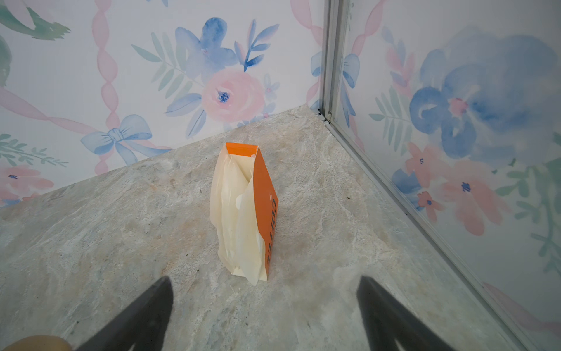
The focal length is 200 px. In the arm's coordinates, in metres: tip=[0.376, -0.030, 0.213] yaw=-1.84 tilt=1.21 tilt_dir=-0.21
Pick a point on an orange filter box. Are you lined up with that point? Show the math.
Orange filter box: at (244, 200)
Spot straight below the gripper: (289, 334)
Gap right in the image ~ -0.037 m
Gap up in the image ~ 0.113 m
Image right, in the arm's axes = (cos(yaw), sin(yaw)) = (cos(-1.84), sin(-1.84)) = (-0.266, -0.964)
Image up, in the arm's axes = (-sin(yaw), cos(yaw)) = (0.964, -0.266)
Move = gap right * image right + gap up * image up = -0.037 * (-0.266, -0.964) + 0.113 * (0.964, -0.266) = (0.119, 0.006) m
Goal = tip + move = (0.376, -0.030) + (0.119, 0.006) = (0.495, -0.024) m
Length of the move = sqrt(0.119**2 + 0.006**2) = 0.119 m
Lined up (within 0.02 m)? 0.119 >= 0.02, so no
